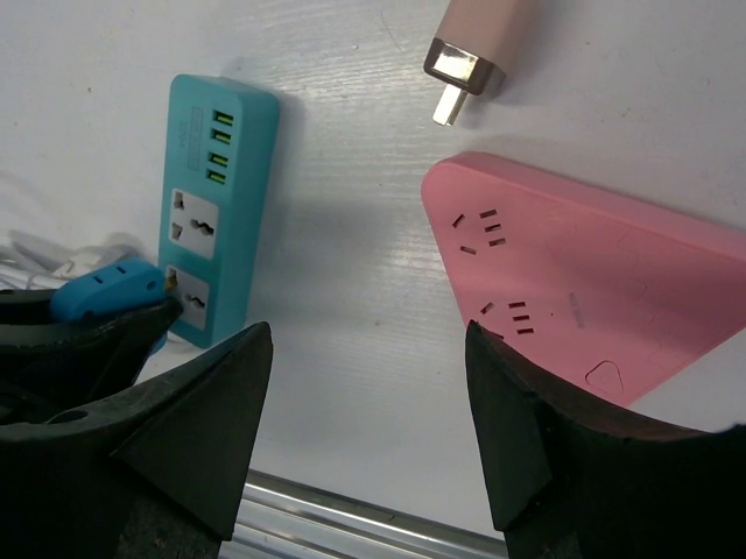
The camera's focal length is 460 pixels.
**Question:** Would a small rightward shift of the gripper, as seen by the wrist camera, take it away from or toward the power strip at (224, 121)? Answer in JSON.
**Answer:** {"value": "away from"}

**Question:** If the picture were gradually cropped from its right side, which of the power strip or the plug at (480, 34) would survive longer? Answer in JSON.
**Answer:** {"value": "the power strip"}

